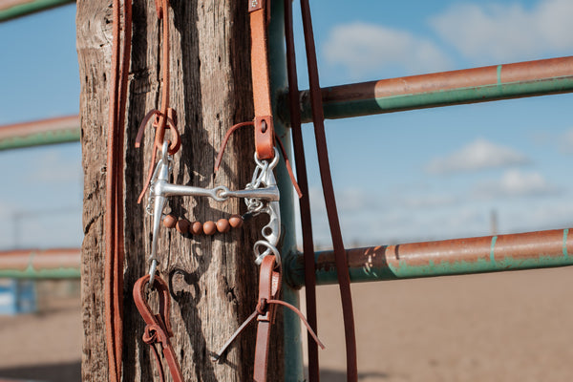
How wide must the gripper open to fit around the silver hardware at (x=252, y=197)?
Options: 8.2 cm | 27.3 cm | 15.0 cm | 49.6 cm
15.0 cm
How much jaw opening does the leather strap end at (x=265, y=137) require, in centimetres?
2.1 cm
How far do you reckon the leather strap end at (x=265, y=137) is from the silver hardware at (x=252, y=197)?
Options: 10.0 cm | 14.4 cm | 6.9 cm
6.9 cm
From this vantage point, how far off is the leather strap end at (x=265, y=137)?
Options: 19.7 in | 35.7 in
35.7 in
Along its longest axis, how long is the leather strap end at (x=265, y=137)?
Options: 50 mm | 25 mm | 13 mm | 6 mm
50 mm
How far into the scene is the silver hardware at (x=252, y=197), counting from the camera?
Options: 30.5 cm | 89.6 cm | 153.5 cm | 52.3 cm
89.6 cm
